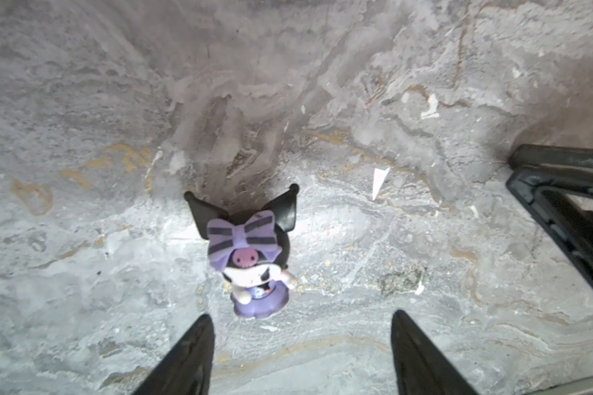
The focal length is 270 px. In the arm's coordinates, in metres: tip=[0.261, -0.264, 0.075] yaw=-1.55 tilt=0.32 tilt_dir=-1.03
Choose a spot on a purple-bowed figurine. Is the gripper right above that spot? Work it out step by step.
Purple-bowed figurine: at (250, 259)
Where the gripper would land: (285, 269)
Gap right in the image ~ -0.015 m
Gap up in the image ~ 0.010 m
Image right, in the arm's axes = (cos(yaw), sin(yaw)) = (cos(-1.55), sin(-1.55)) = (0.021, -1.000)
Image up, in the arm's axes = (-sin(yaw), cos(yaw)) = (1.000, 0.021)
Move = gap right * image right + gap up * image up = -0.015 * (0.021, -1.000) + 0.010 * (1.000, 0.021) = (0.010, 0.015) m
Goal = tip + move = (0.261, -0.264) + (0.010, 0.015) = (0.271, -0.249) m
Length of the move = sqrt(0.010**2 + 0.015**2) = 0.018 m
Lined up (within 0.02 m)? 0.018 < 0.02, so yes
